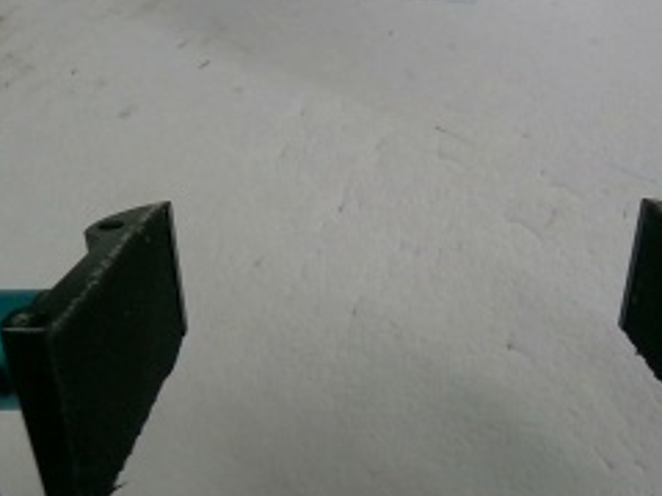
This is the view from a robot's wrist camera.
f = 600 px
So how far away from us is the surface at [652, 398] in this picture?
Answer: 127 millimeters.
So how far away from us is the surface at [445, 285] in this picture?
Answer: 148 millimeters.
So how far away from us is the surface at [542, 17] in this picture?
Answer: 216 millimeters.
So how far away from us is the surface at [67, 174] in this picture?
Answer: 176 millimeters.
So how far away from us is the surface at [610, 208] in this picture?
Answer: 161 millimeters.
So how far away from us is the surface at [348, 469] in this picture?
Answer: 122 millimeters.
how far between the surface at [67, 174] and the surface at [610, 208]
Answer: 153 millimeters.
Does the surface at [23, 114] fall at a range of less than 100 millimeters from the camera? True or false?
Answer: False.
